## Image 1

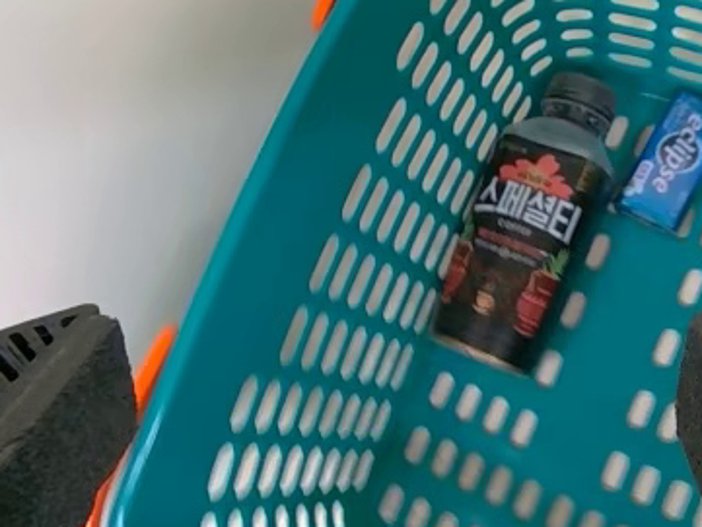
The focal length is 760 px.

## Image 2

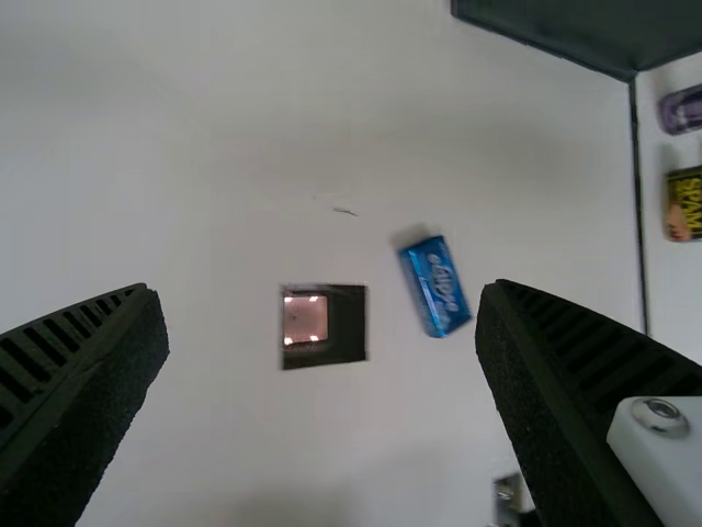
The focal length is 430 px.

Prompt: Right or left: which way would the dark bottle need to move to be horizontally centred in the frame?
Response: left

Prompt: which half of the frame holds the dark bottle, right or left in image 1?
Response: right

